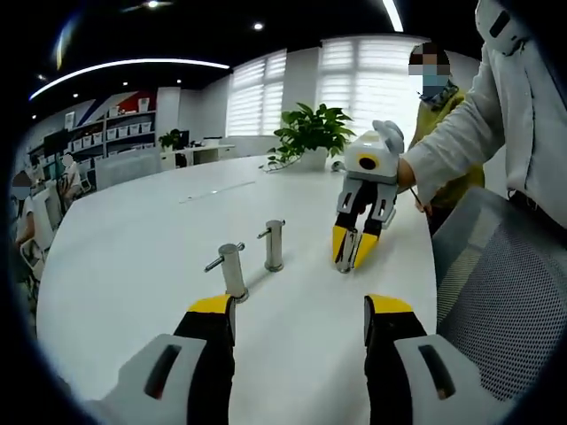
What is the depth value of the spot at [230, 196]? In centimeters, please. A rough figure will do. Estimated at 50 cm.
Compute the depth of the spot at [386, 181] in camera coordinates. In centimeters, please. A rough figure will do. Close to 24 cm.
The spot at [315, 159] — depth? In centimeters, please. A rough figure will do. Estimated at 89 cm.
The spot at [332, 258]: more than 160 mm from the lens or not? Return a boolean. True
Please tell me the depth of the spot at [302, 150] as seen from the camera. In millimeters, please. Roughly 861 mm.
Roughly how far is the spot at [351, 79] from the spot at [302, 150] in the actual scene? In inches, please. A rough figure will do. It's about 83 in.
